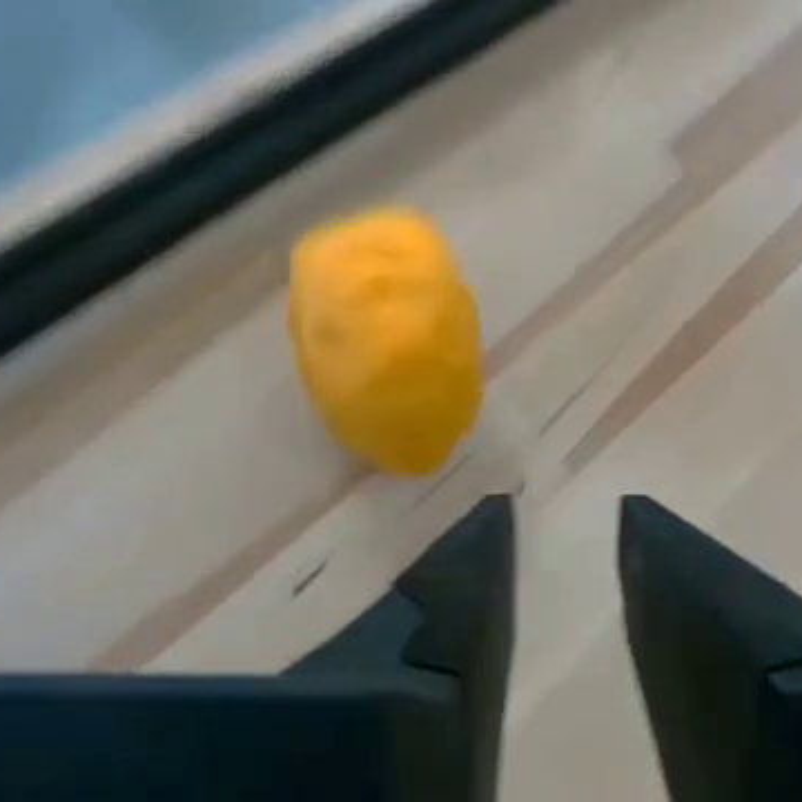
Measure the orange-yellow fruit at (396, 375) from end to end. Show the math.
Physical size: about 7.4 cm
Edges: (357, 217), (421, 472)
Size in the image = sqrt((421 - 357)^2 + (472 - 217)^2) = 263 px
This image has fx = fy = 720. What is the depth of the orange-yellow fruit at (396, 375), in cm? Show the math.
Distance from the camera = focal length * physical size / size in the image = 720 * 7.4 / 263 = 20.3 cm
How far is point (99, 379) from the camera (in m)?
0.216
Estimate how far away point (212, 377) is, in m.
0.224
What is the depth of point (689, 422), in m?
0.262
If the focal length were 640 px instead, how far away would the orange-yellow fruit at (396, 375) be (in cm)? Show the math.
Distance from the camera = focal length * physical size / size in the image = 640 * 7.4 / 263 = 18.0 cm
